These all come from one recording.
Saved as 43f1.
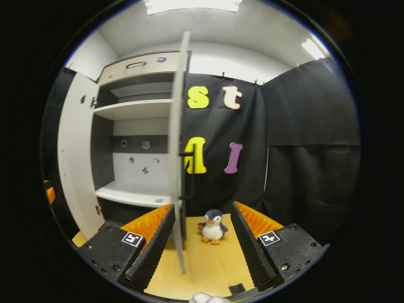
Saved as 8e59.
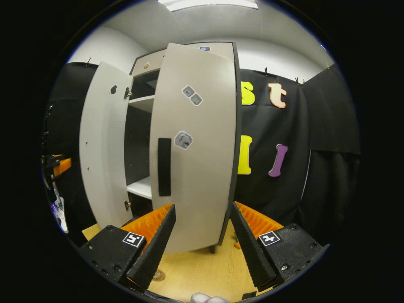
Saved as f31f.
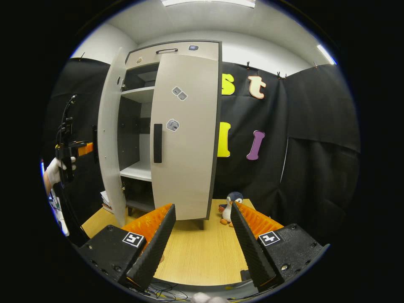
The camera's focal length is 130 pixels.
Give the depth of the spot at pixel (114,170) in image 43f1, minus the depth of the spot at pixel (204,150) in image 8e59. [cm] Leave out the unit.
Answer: 29.6
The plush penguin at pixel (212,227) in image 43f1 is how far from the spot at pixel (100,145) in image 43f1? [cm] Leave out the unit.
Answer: 80.7
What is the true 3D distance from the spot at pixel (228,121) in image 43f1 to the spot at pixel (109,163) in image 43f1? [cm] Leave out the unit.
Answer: 96.6
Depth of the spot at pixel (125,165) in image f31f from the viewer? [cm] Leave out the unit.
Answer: 64.6
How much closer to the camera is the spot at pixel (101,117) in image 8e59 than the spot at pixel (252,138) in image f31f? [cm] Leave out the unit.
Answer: 67.6
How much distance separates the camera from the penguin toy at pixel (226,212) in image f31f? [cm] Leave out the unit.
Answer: 61.9
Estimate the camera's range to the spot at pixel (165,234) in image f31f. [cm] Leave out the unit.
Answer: 9.3
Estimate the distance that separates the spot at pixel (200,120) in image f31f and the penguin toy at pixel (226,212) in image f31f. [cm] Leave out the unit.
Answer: 54.7
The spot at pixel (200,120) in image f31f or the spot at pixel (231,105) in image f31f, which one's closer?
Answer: spot at pixel (200,120) in image f31f
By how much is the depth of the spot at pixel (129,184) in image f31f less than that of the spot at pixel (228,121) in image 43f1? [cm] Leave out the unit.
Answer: 36.4
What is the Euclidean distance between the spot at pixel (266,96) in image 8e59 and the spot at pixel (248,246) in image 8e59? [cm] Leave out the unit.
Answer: 109.4
